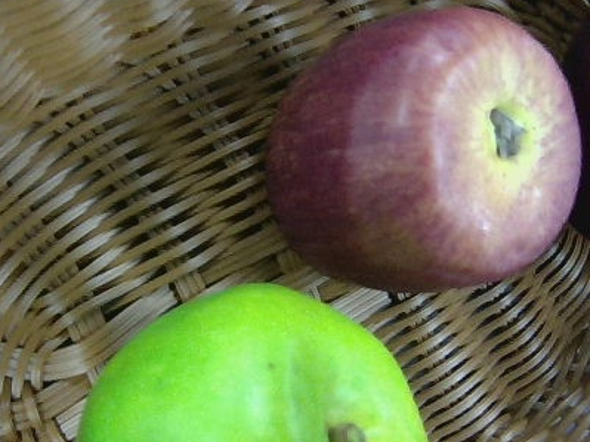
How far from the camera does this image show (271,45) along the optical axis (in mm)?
216

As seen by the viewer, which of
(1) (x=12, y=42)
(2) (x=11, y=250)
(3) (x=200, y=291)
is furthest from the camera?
(3) (x=200, y=291)

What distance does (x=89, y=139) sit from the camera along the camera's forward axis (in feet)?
0.624

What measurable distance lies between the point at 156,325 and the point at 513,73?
10.1cm

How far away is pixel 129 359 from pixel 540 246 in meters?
0.103

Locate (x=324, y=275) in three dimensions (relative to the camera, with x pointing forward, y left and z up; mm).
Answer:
(219, -9, -17)

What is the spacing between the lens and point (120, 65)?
19.5 centimetres

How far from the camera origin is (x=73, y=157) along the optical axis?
187 millimetres

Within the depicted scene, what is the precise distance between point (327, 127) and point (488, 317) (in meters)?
0.112

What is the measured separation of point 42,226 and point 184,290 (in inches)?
1.74

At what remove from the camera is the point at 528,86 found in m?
0.168

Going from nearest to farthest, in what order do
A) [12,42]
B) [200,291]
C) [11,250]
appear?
[12,42] → [11,250] → [200,291]

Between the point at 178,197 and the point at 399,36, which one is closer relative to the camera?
the point at 399,36

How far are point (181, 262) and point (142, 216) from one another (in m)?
0.018

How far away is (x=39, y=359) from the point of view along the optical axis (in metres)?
0.183

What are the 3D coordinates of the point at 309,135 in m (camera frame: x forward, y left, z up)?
(0.178, -0.004, 0.022)

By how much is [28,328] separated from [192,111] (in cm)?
7.8

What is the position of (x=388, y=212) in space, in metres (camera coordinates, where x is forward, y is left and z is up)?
(0.166, -0.022, 0.002)

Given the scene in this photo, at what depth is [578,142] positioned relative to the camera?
7.11 inches

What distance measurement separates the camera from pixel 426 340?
0.775 feet

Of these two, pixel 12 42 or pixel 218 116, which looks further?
pixel 218 116

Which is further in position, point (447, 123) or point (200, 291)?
point (200, 291)

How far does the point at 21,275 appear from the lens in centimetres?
18.1
